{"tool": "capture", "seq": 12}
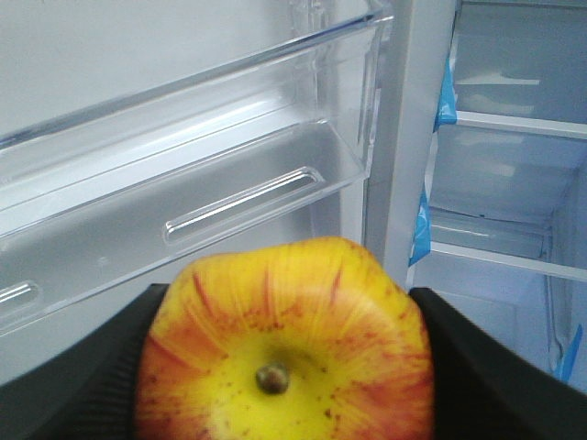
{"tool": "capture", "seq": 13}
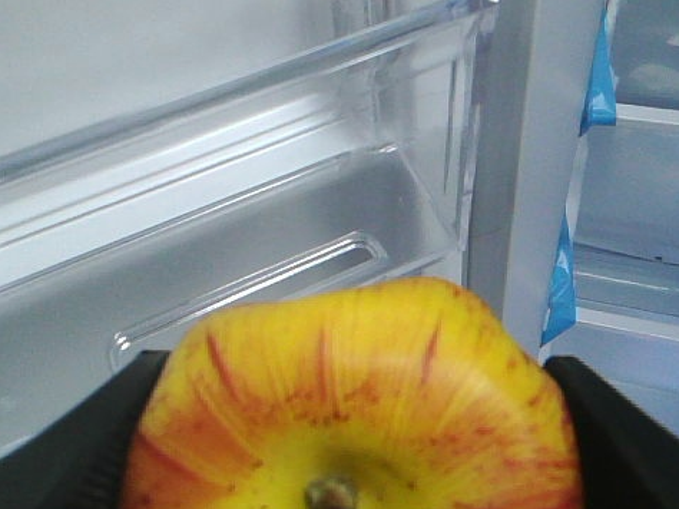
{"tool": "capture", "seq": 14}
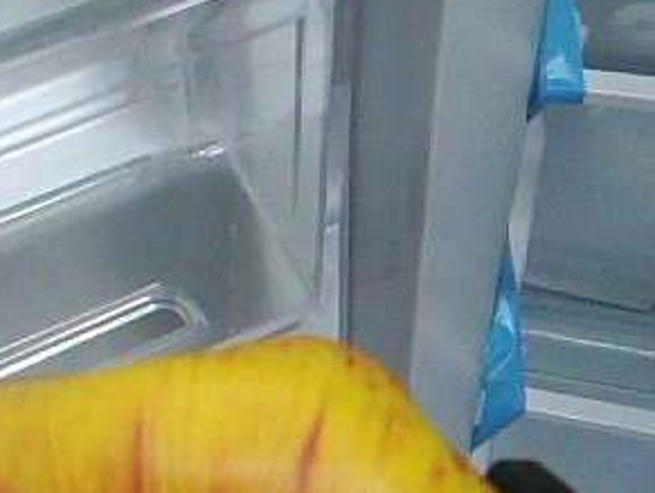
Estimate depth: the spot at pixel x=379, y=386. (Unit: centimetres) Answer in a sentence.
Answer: Relative to the camera, the spot at pixel x=379, y=386 sits at a depth of 9.9 centimeters.
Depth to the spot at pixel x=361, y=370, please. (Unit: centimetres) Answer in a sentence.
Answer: From the look of it, the spot at pixel x=361, y=370 is 10.0 centimeters from the camera.
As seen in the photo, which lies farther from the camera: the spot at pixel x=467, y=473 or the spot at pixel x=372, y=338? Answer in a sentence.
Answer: Of the spot at pixel x=467, y=473 and the spot at pixel x=372, y=338, the more distant from the viewpoint is the spot at pixel x=372, y=338.
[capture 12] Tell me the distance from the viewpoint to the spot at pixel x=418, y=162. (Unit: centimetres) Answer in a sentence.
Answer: Along the camera's viewing axis, the spot at pixel x=418, y=162 is 37.3 centimeters out.
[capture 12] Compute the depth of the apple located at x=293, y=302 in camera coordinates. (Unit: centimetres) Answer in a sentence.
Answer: The apple located at x=293, y=302 appears at a camera distance of 8.7 centimeters.
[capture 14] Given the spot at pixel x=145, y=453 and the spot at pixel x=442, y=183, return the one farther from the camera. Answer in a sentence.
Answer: Between the spot at pixel x=145, y=453 and the spot at pixel x=442, y=183, the object deeper in the scene is the spot at pixel x=442, y=183.
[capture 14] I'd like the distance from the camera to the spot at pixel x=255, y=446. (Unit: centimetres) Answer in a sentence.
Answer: The spot at pixel x=255, y=446 lies at roughly 8.6 centimeters from the camera.
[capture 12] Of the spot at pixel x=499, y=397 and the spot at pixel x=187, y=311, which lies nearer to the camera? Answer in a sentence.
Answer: Between the spot at pixel x=499, y=397 and the spot at pixel x=187, y=311, the one more in the foreground is the spot at pixel x=499, y=397.
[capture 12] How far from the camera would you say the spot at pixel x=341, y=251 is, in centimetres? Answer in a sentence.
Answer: The spot at pixel x=341, y=251 has a depth from the camera of 9.9 centimeters.
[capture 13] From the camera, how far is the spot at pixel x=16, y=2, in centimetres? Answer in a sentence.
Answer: The spot at pixel x=16, y=2 is at a depth of 24.8 centimeters.
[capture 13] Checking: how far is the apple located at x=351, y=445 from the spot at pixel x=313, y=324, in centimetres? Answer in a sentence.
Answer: A string stretched from the apple located at x=351, y=445 to the spot at pixel x=313, y=324 would measure 1.6 centimeters.
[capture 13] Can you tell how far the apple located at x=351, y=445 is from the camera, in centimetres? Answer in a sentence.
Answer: In camera coordinates, the apple located at x=351, y=445 has a depth of 8.8 centimeters.
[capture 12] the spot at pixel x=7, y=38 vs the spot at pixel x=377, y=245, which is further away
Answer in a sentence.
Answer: Seen from the camera, of the spot at pixel x=7, y=38 and the spot at pixel x=377, y=245 the further one is the spot at pixel x=377, y=245.
